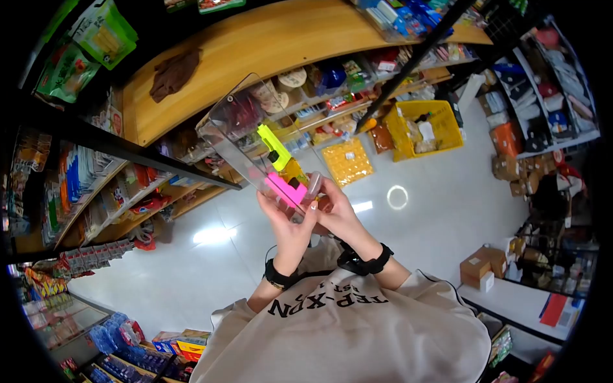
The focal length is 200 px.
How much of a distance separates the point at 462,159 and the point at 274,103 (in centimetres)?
147.8

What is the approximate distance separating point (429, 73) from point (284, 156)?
45.57 inches

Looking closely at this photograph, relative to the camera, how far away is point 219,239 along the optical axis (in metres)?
1.25

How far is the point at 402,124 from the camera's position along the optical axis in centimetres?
110.9

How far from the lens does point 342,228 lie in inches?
12.15

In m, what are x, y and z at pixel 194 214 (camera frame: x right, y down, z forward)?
(-0.751, 0.161, 1.185)

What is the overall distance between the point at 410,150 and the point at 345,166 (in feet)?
1.47

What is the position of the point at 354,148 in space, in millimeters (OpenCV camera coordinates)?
(319, -289, 1281)

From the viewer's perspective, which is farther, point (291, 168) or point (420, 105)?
point (420, 105)

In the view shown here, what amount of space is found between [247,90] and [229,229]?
3.277 feet

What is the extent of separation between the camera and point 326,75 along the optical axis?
484 mm

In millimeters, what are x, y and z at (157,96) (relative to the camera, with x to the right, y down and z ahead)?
(-355, -227, 333)

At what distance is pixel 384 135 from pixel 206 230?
1.41 meters

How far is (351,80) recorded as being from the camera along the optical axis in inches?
22.56

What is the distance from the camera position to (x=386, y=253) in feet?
1.04

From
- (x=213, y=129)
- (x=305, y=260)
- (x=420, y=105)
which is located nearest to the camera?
(x=305, y=260)

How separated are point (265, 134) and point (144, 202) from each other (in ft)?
2.35

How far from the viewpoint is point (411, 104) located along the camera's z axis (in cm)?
113.3

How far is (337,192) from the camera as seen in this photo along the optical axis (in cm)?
32.2

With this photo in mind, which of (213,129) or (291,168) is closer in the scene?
(291,168)

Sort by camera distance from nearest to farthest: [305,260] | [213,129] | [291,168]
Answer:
[291,168] → [305,260] → [213,129]

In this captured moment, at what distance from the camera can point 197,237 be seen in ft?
4.12

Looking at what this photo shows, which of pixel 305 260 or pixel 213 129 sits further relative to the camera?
pixel 213 129
